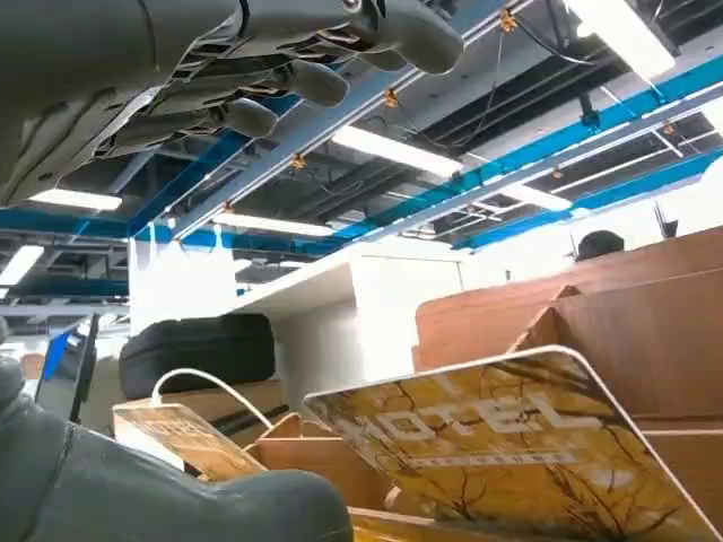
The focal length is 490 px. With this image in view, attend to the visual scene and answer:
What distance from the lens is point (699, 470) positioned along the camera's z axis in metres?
0.10

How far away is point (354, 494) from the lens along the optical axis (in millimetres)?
162

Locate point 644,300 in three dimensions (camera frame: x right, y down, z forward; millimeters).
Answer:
(106, 11, 185)

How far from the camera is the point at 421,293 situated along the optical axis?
0.59 metres

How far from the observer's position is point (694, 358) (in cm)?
17.3

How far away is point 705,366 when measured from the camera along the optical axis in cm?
17.0

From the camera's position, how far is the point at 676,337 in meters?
0.18

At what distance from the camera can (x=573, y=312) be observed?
0.20 meters

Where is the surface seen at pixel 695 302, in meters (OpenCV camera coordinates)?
(0.117, 0.011, 0.174)

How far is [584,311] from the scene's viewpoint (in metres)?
0.20

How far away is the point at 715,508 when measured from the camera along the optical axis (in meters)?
0.10

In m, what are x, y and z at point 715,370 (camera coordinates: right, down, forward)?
(0.121, 0.034, 0.168)
